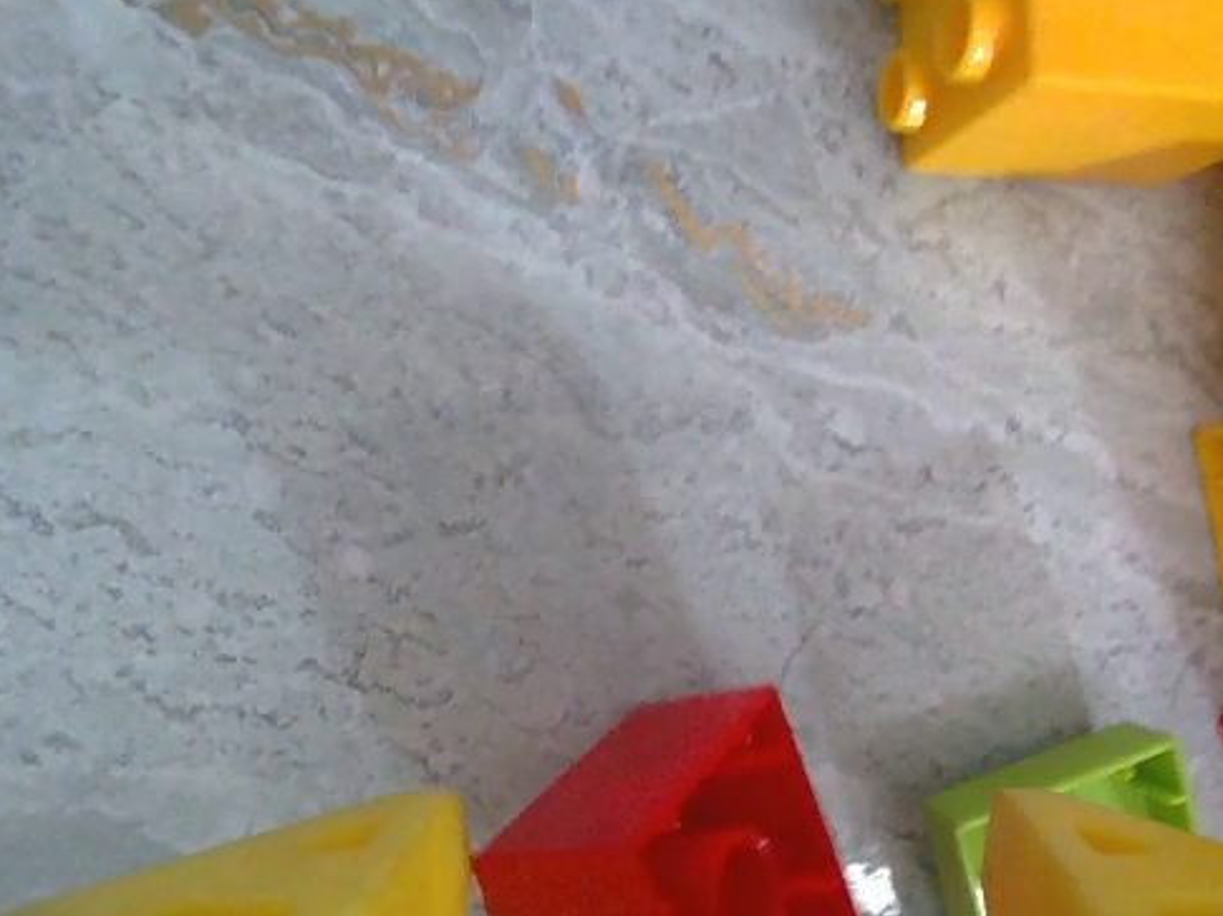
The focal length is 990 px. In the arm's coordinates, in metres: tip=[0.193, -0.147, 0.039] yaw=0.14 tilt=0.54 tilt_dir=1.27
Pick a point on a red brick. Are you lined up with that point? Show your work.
Red brick: at (689, 904)
Where the gripper would land: (726, 845)
Offset right in the image ≈ -0.005 m
Offset up in the image ≈ -0.002 m
Image right, in the arm's axes = (cos(yaw), sin(yaw)) = (cos(0.14), sin(0.14)) = (0.990, 0.140)
Image up, in the arm's axes = (-sin(yaw), cos(yaw)) = (-0.140, 0.990)
Move = offset right × image right + offset up × image up = -0.005 × (0.990, 0.140) + (-0.002) × (-0.140, 0.990) = (-0.005, -0.003) m
Goal = tip + move = (0.193, -0.147) + (-0.005, -0.003) = (0.188, -0.150) m
Length of the move = √((-0.005)² + (-0.003)²) = 0.006 m
Lined up (within 0.02 m)? 0.006 < 0.02, so yes
